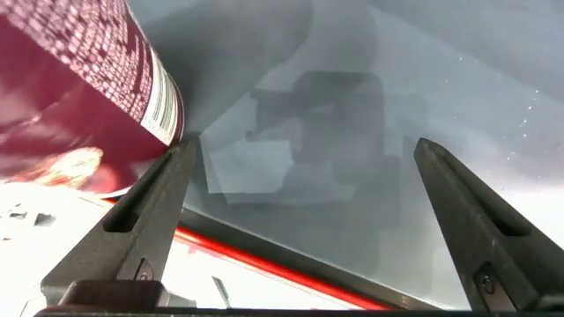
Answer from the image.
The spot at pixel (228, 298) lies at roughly 14.7 centimetres from the camera.
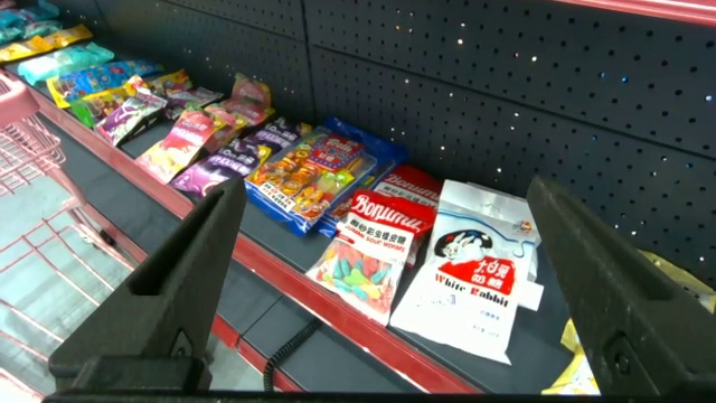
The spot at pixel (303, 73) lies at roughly 69.0 centimetres from the camera.
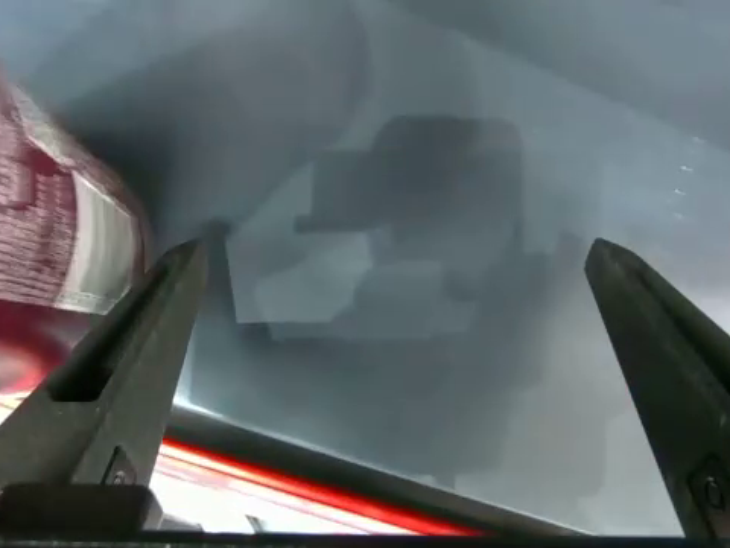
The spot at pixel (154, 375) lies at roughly 9.5 centimetres from the camera.
